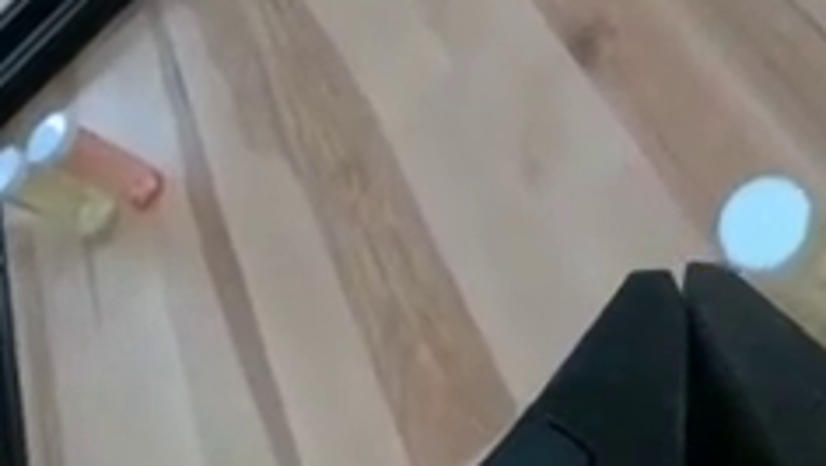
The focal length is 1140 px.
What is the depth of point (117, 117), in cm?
63.2
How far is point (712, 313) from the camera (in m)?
0.093
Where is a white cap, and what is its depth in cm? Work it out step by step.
Pixel: (768, 211)
Opposite edges: (766, 176), (766, 271)
Apparent span = 271 - 176 = 95 px
Actual span ≈ 2.6 cm
Depth = focal length × actual span / apparent span = 1140 × 2.6 / 95 = 31.2 cm
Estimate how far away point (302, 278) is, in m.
0.484
